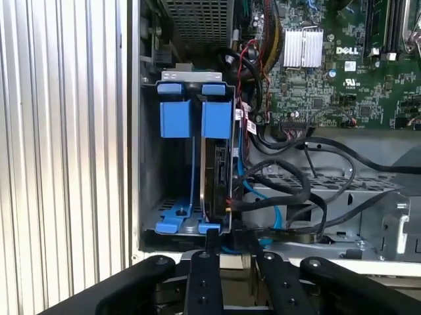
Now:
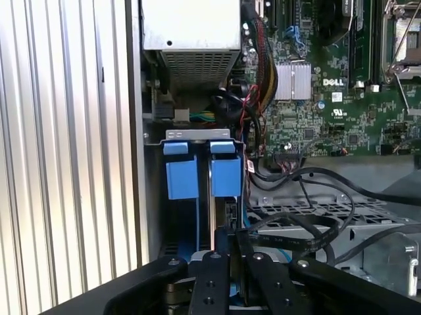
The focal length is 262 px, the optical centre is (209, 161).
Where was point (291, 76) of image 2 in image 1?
[301, 42]
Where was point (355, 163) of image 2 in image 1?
[367, 137]
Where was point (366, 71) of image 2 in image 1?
[381, 37]
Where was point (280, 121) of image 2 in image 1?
[288, 88]
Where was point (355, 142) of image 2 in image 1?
[367, 114]
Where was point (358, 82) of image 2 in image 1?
[373, 49]
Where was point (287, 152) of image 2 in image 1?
[293, 120]
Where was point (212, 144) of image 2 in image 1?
[204, 85]
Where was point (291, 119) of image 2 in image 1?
[300, 87]
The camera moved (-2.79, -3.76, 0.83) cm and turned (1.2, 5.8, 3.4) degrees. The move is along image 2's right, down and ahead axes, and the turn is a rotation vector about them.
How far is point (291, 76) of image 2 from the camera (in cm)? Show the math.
Match in image 1: (301, 42)
Lens distortion: small
With the camera's turn undone = (301, 42) rotated by (-1.2, -5.8, -3.4) degrees = (265, 48)
Shift in y = 48 - 76 = -28 px
Pixels from centre = 48 - 161 = -113 px
Depth = (focal length × move down - pixels from centre × move ahead) / shift = (262 × (-3.76) - (-113) × 0.83) / (-28) = (-985.12 - (-93.79)) / (-28) = -891.33 / (-28) = 31.8 cm
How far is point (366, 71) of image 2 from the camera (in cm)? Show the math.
Match in image 1: (381, 37)
Lens distortion: small
With the camera's turn undone = (381, 37) rotated by (-1.2, -5.8, -3.4) degrees = (337, 42)
Shift in x = 337 - 366 = -29 px
Pixels from centre = 337 - 209 = 128 px
Depth = (focal length × move right - pixels from centre × move ahead) / shift = (262 × (-2.79) - 128 × 0.83) / (-29) = (-730.98 - 106.24) / (-29) = -837.22 / (-29) = 28.9 cm
